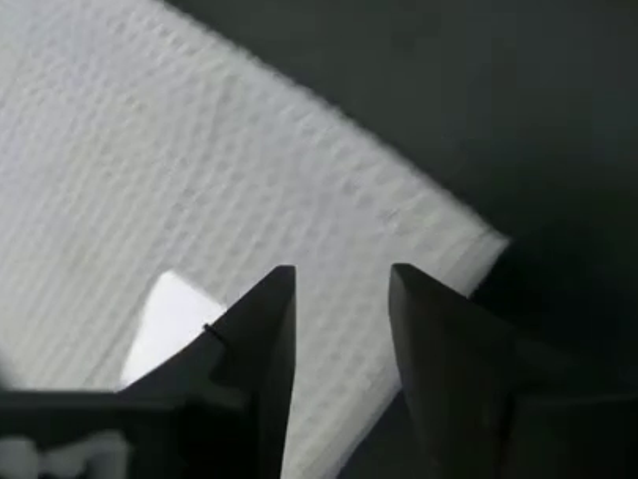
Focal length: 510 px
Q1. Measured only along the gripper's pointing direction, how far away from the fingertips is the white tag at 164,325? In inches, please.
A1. 2.6 inches

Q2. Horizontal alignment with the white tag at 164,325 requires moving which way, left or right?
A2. Left

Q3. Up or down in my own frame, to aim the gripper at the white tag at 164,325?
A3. Down

